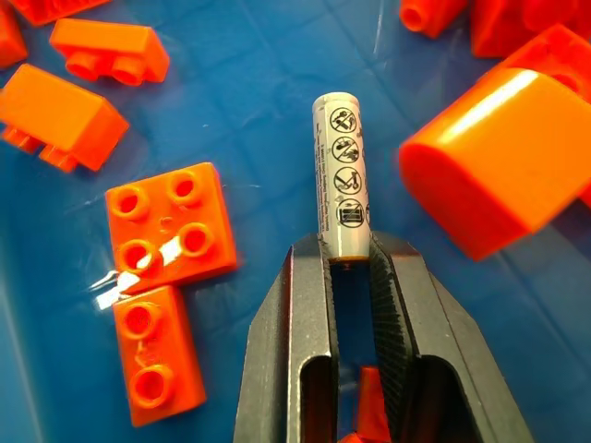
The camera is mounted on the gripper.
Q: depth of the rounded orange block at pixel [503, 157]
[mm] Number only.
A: 77
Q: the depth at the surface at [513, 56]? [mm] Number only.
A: 103
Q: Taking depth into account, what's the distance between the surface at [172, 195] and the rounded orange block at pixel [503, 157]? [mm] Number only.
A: 83
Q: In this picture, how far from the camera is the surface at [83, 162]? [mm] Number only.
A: 112
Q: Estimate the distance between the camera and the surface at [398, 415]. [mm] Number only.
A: 64
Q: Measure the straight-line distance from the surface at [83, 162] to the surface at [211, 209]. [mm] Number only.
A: 45
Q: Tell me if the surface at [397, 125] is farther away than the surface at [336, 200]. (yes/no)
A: Yes
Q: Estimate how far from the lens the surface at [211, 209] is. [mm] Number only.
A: 104
